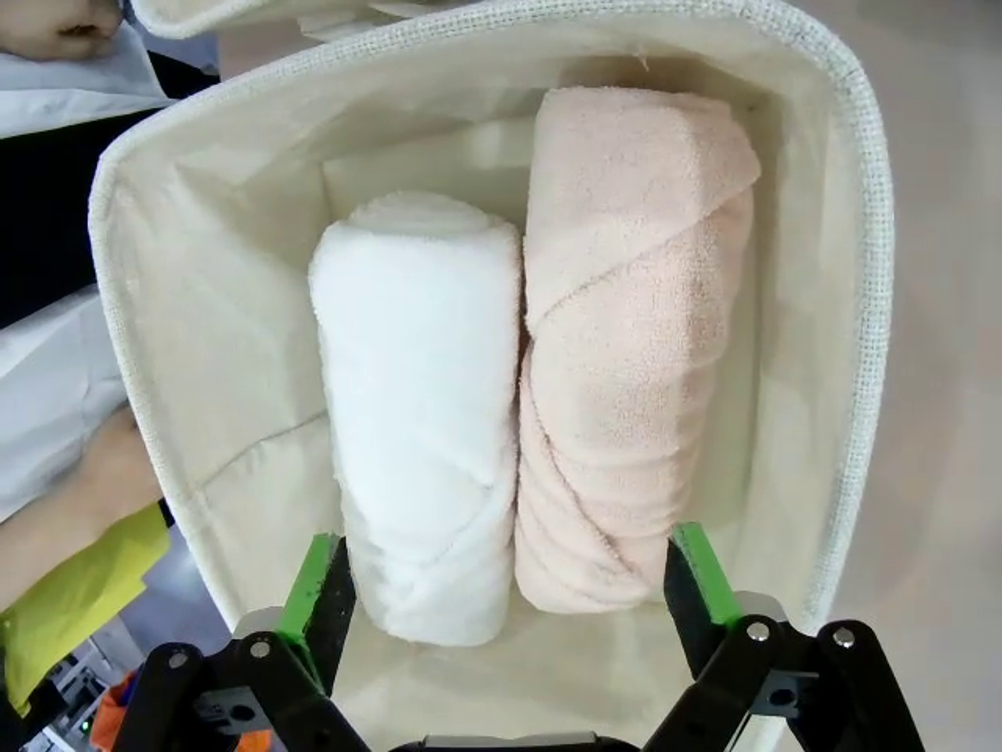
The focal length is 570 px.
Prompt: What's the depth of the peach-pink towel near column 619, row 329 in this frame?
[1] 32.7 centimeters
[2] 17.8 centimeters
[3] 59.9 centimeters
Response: 2

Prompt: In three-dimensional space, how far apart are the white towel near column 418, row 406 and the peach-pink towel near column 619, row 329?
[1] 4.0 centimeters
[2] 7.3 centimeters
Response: 2

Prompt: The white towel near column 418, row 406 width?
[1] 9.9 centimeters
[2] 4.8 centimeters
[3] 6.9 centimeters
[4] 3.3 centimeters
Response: 3

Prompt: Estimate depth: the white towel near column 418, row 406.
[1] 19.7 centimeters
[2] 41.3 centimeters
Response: 1

